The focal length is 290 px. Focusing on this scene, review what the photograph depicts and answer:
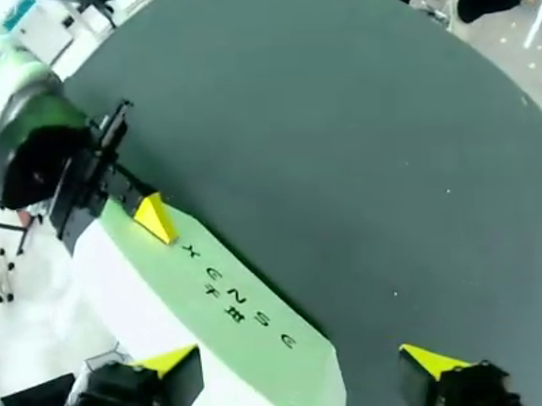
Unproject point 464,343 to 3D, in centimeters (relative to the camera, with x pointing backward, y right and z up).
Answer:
(-25.1, 23.1, -16.2)

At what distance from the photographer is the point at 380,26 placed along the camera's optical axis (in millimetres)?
374

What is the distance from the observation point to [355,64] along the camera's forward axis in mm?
360

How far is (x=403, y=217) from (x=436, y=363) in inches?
9.74

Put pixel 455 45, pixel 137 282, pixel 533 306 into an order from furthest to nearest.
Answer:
1. pixel 455 45
2. pixel 533 306
3. pixel 137 282

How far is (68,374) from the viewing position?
3.588ft

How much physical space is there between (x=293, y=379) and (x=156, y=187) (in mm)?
299

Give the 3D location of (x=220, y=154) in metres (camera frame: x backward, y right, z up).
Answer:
(-0.356, -0.065, 0.062)

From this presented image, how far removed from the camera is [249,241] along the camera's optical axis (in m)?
0.32

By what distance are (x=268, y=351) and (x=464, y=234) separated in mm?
267

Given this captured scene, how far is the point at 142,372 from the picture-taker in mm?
72

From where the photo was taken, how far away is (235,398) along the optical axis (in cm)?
12.6

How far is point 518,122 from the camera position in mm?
302

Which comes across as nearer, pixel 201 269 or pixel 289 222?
pixel 201 269

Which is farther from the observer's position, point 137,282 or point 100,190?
point 100,190

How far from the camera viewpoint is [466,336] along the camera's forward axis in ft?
0.83

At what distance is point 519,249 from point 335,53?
0.38m

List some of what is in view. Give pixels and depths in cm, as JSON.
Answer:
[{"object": "box lid", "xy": [231, 333], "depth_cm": 16.4}]
